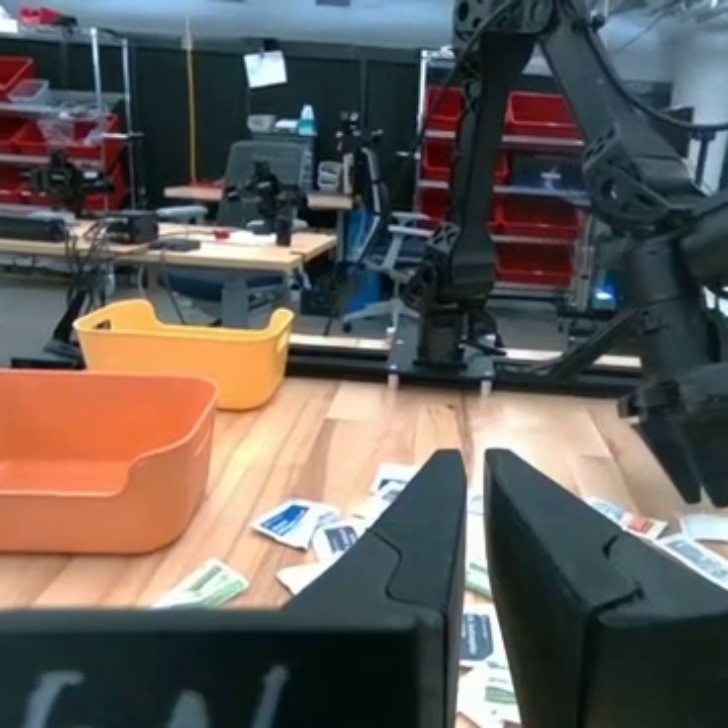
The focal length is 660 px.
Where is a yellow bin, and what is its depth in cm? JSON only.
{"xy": [136, 344], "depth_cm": 62.6}
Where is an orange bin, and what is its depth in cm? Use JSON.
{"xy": [19, 462], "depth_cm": 50.9}
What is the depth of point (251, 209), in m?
2.485
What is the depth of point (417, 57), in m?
4.457
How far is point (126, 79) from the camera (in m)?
4.431
